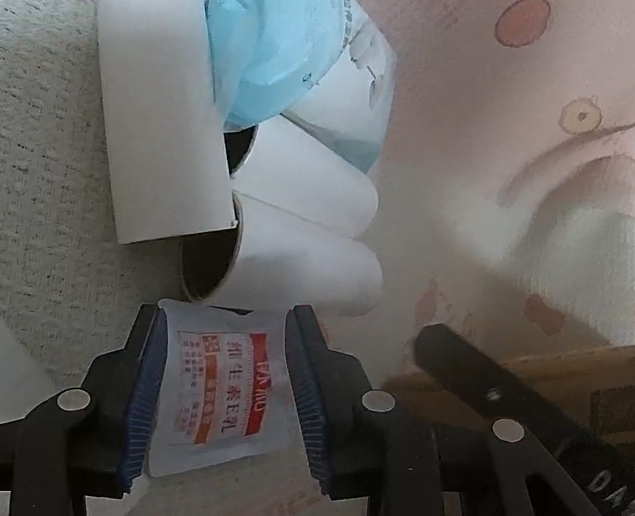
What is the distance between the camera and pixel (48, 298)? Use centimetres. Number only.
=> 12.2
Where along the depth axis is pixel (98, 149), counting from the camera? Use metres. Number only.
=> 0.141
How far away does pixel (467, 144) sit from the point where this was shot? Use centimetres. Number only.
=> 46.2
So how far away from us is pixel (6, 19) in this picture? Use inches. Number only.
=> 4.3
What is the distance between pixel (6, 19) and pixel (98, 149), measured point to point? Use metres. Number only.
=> 0.061
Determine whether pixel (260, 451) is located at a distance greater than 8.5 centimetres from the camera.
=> Yep.
